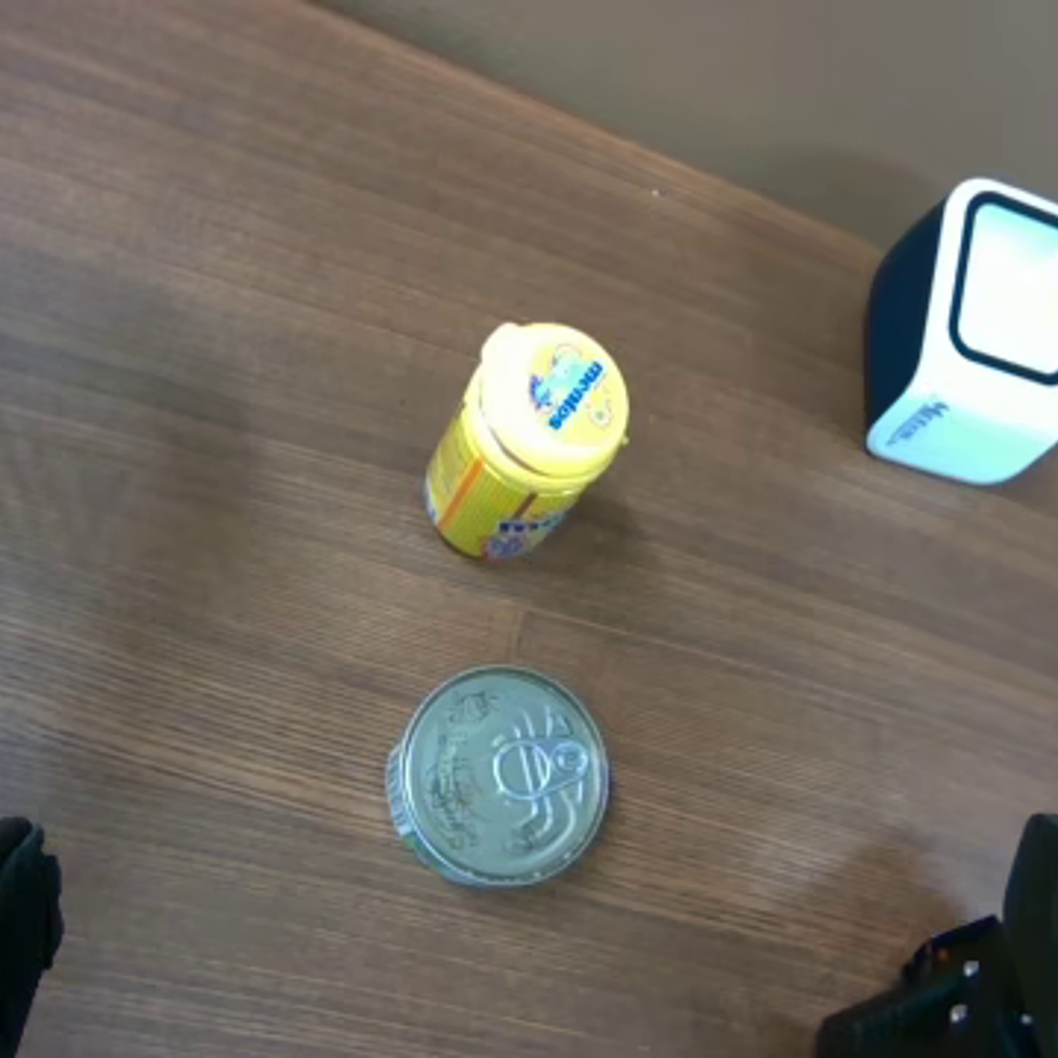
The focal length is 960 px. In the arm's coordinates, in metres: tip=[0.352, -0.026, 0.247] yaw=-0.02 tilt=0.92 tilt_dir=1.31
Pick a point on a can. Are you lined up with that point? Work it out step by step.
Can: at (536, 436)
Spot straight below the gripper: (299, 934)
Offset right in the picture ≈ 0.052 m
Offset up in the picture ≈ 0.148 m
Picture right, in the arm's axes = (cos(yaw), sin(yaw)) = (cos(-0.02), sin(-0.02)) = (1.000, -0.020)
Picture up, in the arm's axes = (-sin(yaw), cos(yaw)) = (0.020, 1.000)
Move = offset right × picture right + offset up × picture up = 0.052 × (1.000, -0.020) + 0.148 × (0.020, 1.000) = (0.055, 0.147) m
New position = tip + move = (0.352, -0.026) + (0.055, 0.147) = (0.407, 0.121) m
Distance to move = √(0.055² + 0.147²) = 0.157 m
Lined up (within 0.02 m)? 0.157 ≥ 0.02, so no
